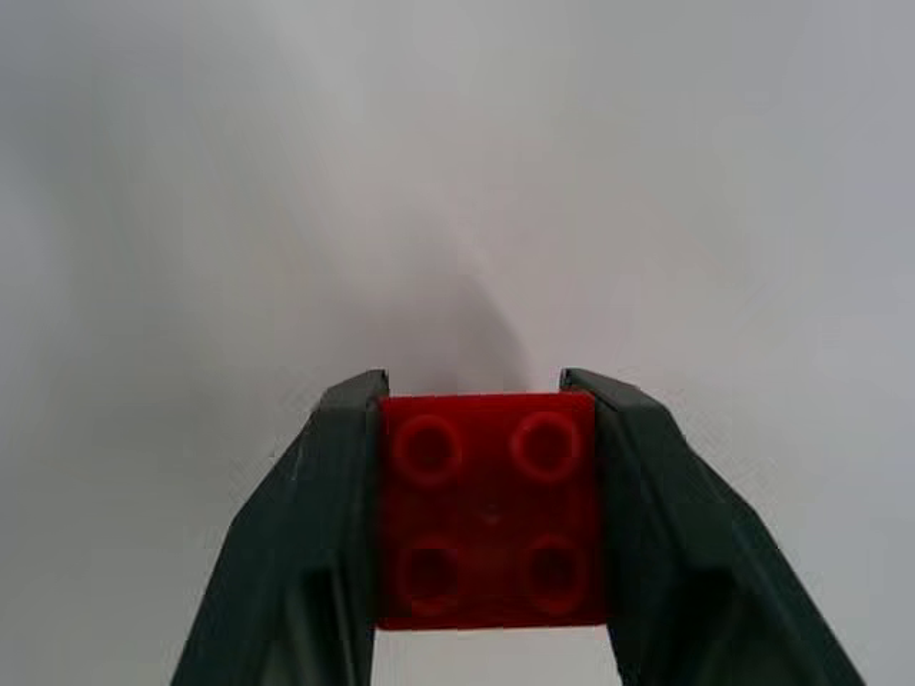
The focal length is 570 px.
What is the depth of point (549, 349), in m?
0.126
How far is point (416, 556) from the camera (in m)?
0.073
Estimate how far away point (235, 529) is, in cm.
6.1
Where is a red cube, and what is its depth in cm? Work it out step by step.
Pixel: (486, 510)
Edges: (487, 395), (492, 628)
Apparent size = sqrt((492 - 487)^2 + (628 - 395)^2) = 233 px
Physical size ≈ 3.0 cm
Distance from the camera = focal length * physical size / apparent size = 570 * 3.0 / 233 = 7.3 cm
